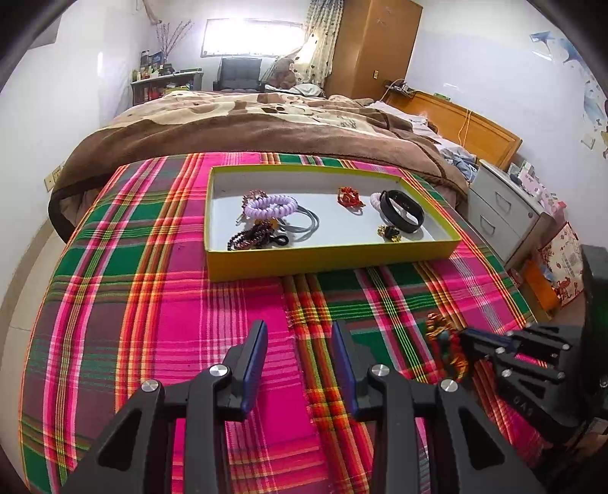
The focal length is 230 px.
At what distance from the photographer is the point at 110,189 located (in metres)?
0.24

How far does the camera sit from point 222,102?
94.2 cm

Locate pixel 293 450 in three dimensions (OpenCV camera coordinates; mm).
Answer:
(-4, 107, 104)

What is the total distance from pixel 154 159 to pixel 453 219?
0.53 m

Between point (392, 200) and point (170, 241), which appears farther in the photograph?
point (392, 200)

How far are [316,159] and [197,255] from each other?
0.29 metres

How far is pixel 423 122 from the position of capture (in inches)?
52.51

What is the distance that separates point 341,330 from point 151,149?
69.1 centimetres

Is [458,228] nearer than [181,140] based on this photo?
Yes

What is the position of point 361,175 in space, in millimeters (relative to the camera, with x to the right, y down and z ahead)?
(87, -130, 313)

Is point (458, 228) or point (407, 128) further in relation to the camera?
point (407, 128)

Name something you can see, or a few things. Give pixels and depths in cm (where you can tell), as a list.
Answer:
- brown blanket (247, 129): 64.5 cm
- plaid cloth (152, 303): 15.0 cm
- yellow-rimmed tray (330, 262): 19.4 cm
- black band (402, 207)
- lilac spiral hair tie (271, 205)

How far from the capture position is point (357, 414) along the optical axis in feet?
0.21

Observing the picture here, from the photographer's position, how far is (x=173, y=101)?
31.36 inches

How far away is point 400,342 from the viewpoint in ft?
0.55

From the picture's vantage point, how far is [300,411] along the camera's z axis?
0.400 feet

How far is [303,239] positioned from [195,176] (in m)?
0.19

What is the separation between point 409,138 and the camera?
1053mm
